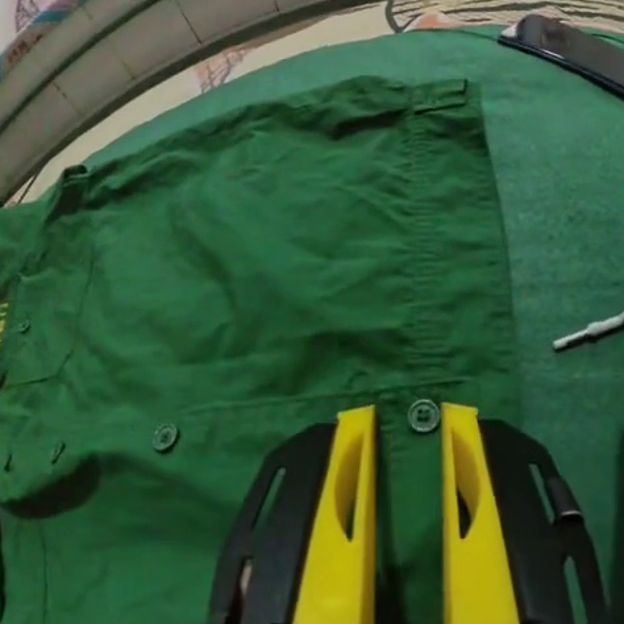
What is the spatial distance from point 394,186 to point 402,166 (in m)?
0.031

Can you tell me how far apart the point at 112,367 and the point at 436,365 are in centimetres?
36.4

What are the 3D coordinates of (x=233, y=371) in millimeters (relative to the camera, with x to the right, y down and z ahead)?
(-75, 53, 350)

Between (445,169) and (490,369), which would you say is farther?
(445,169)

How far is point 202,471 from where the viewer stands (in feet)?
1.039

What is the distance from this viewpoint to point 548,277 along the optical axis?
0.943 ft

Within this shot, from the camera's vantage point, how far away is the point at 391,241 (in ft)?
1.130

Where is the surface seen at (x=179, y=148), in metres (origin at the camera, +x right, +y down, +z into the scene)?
(-0.219, -0.268, 0.585)

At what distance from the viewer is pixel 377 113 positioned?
0.432m

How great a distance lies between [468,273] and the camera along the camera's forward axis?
308 millimetres

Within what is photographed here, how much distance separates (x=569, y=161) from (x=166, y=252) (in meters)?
0.484

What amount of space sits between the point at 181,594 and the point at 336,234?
1.212ft

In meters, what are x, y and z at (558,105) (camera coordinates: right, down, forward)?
(0.292, -0.297, 0.394)

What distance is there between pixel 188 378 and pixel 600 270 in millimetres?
406

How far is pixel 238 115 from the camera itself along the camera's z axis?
549mm

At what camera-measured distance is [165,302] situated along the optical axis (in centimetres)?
42.8

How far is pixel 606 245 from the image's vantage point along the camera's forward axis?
28.2cm

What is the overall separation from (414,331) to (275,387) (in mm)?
129

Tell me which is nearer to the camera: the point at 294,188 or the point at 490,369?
the point at 490,369

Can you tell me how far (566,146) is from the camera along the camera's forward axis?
354 millimetres
